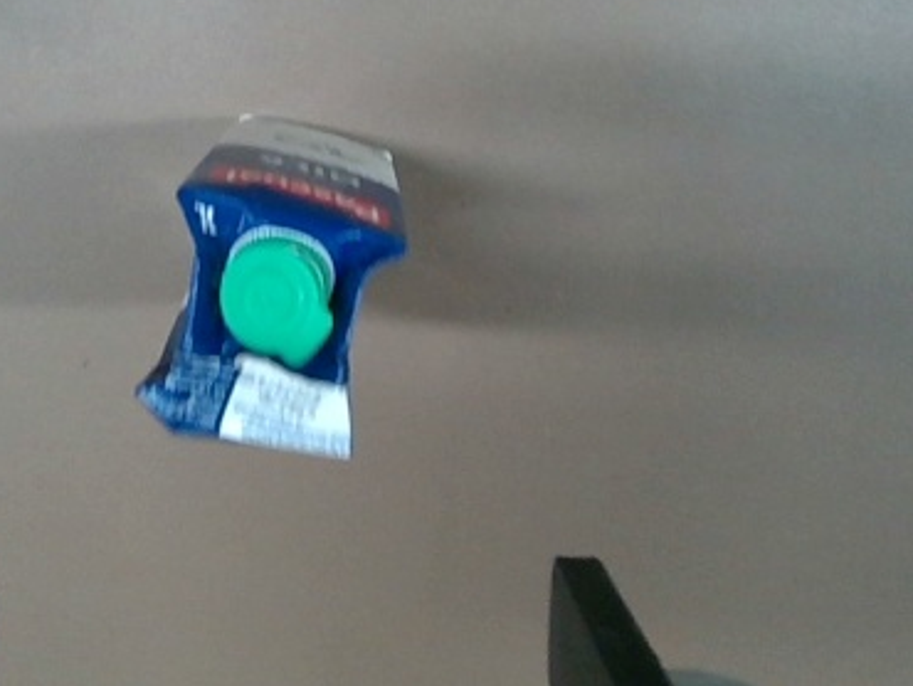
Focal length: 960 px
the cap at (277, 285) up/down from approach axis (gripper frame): up by 42 mm
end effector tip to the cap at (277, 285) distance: 117 mm
